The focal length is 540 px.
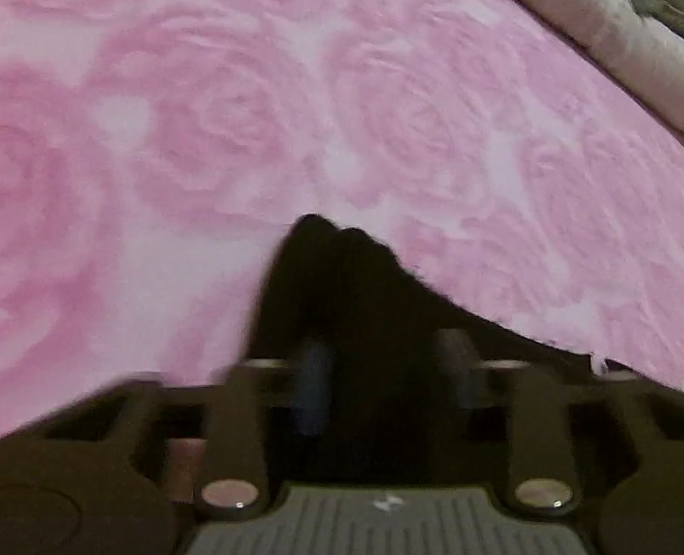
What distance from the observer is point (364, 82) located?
0.979ft

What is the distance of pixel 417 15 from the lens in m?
0.377

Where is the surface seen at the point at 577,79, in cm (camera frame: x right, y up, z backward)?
(25.3, 21.0, -51.3)

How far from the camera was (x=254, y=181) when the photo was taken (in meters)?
0.221

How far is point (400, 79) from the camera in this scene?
322 mm

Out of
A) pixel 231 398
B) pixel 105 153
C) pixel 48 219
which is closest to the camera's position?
pixel 231 398

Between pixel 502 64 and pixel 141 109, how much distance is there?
0.331 m

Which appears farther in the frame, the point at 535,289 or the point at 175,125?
the point at 535,289

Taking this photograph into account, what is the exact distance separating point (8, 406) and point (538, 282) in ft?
0.894

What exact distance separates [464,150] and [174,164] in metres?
0.190

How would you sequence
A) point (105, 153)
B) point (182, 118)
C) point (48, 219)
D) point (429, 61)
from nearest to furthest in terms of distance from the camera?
point (48, 219) → point (105, 153) → point (182, 118) → point (429, 61)

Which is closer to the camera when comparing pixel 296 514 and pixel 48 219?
pixel 296 514

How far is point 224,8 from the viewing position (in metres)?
0.262

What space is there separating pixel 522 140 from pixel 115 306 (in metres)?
0.317

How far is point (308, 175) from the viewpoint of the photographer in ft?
0.787

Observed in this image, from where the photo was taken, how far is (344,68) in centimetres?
29.5

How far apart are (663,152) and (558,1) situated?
239 millimetres

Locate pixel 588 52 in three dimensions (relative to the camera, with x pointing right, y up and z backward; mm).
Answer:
(306, 276, -576)

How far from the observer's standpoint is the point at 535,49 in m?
0.484

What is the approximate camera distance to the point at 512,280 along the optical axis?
28.7 centimetres

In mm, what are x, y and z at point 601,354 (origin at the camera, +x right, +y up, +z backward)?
(157, -51, -300)

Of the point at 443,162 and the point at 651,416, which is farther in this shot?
the point at 443,162

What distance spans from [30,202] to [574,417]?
170 mm
